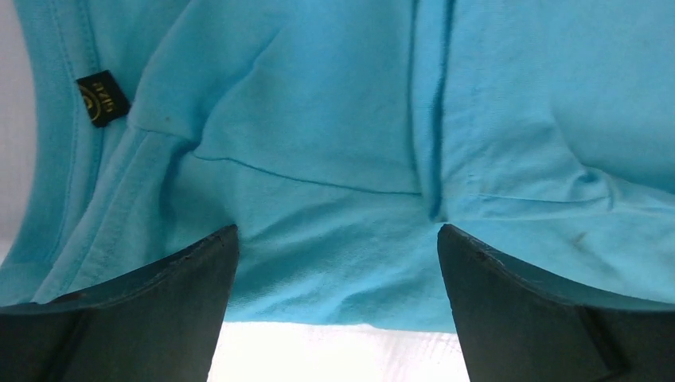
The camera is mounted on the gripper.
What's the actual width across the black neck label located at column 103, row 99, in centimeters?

1.3 cm

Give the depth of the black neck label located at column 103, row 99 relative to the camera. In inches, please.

4.9 in

